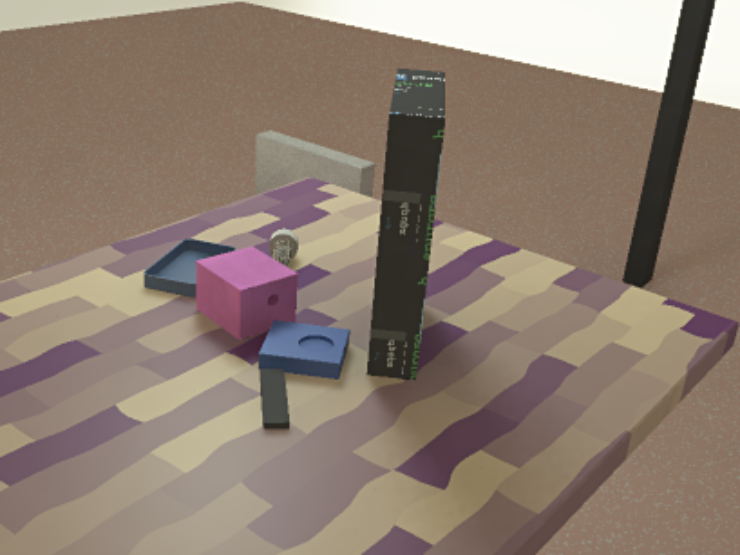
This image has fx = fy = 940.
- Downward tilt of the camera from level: 25 deg
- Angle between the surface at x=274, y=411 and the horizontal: 0 deg
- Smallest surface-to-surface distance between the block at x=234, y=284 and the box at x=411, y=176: 7.3 centimetres
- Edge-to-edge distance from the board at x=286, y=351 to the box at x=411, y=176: 2.0 centimetres
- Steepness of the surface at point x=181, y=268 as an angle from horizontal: 2 deg
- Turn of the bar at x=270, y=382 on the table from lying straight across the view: 82 deg
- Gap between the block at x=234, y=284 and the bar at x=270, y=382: 6.3 centimetres
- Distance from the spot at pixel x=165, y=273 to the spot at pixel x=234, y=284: 14.8 centimetres
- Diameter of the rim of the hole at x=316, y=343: 3.1 centimetres
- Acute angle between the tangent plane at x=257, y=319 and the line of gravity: 0 deg
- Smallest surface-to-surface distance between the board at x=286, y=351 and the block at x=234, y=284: 0.9 centimetres
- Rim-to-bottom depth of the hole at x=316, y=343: 0.4 centimetres
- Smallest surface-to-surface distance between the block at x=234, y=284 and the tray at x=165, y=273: 2.0 centimetres
